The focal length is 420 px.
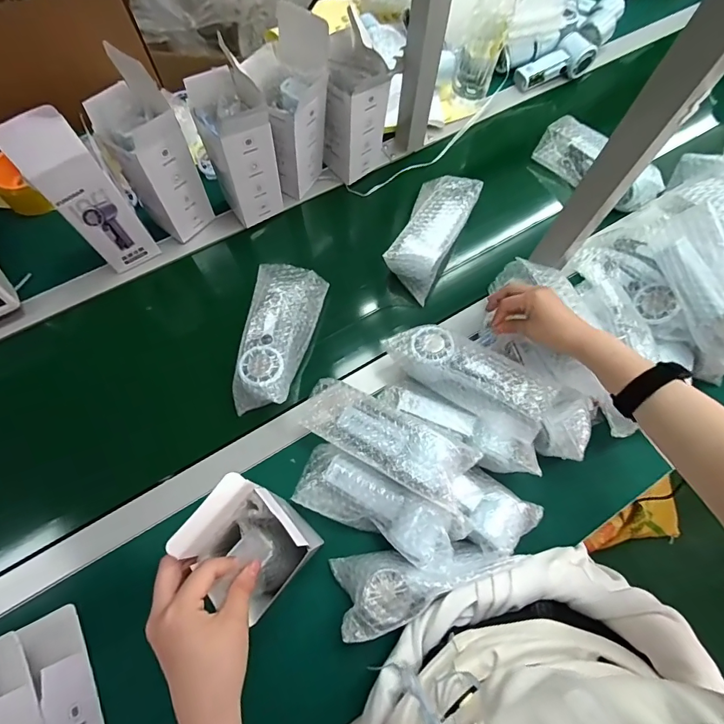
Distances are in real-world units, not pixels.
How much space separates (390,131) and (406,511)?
64.0 cm

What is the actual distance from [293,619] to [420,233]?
532 mm

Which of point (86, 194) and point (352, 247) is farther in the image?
point (352, 247)

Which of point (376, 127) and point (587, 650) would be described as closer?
point (587, 650)

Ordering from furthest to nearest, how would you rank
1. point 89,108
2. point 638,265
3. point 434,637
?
point 638,265, point 89,108, point 434,637

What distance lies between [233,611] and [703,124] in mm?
1238

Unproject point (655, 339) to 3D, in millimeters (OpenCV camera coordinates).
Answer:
(392, -31, 557)

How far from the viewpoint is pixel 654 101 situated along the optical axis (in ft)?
1.215

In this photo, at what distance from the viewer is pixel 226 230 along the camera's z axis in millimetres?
668

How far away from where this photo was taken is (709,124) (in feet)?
2.918

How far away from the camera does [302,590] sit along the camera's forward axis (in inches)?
19.30

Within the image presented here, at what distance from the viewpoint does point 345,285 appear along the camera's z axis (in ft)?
2.969

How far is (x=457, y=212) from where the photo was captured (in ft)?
2.104

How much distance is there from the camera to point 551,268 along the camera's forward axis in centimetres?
55.2

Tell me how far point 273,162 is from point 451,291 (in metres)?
0.327

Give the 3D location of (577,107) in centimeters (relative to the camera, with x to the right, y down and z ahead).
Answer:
(53.0, -62.4, 102.3)

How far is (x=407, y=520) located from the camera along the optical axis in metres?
0.464

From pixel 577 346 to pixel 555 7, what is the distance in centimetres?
72.4

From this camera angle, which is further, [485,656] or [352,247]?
[352,247]

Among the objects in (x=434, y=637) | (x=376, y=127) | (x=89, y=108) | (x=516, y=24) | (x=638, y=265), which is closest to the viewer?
(x=434, y=637)

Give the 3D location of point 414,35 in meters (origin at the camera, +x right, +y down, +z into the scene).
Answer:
(0.073, -0.453, 0.578)

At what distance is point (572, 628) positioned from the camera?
0.377 m

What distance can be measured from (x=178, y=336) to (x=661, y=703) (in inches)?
34.45
